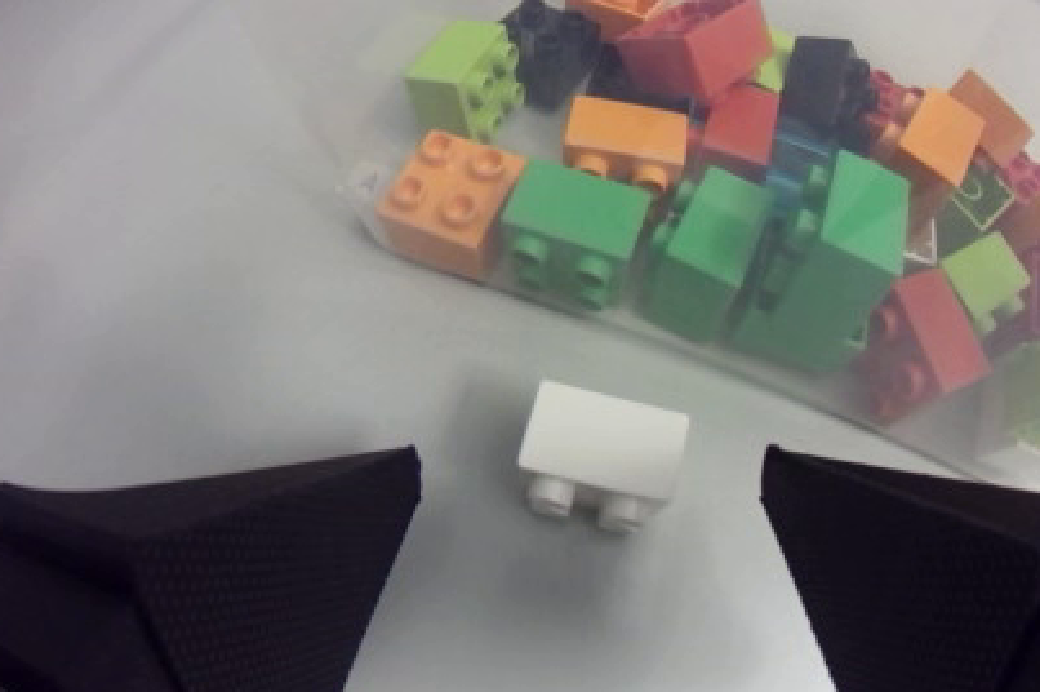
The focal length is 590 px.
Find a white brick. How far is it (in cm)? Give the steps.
Pixel: (602, 445)
Edges: (523, 442), (676, 479)
Apparent span = sqrt((676 - 523)**2 + (479 - 442)**2) = 157 px
True span ~ 3.1 cm
Depth = focal length * true span / apparent span = 590 * 3.1 / 157 = 11.6 cm
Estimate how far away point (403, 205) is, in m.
0.137
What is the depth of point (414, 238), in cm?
15.0
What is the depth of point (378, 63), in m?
0.092
